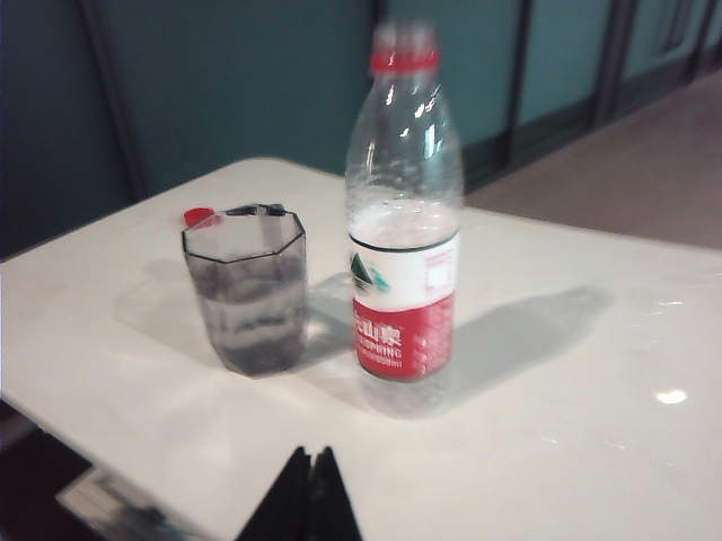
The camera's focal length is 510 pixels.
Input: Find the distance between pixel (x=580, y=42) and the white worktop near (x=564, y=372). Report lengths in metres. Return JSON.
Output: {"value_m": 2.99}
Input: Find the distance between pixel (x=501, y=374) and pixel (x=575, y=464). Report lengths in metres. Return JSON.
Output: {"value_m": 0.08}
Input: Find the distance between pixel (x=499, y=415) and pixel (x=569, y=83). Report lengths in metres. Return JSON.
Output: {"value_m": 3.02}
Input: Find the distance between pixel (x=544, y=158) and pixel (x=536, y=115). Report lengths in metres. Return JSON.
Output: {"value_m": 0.26}
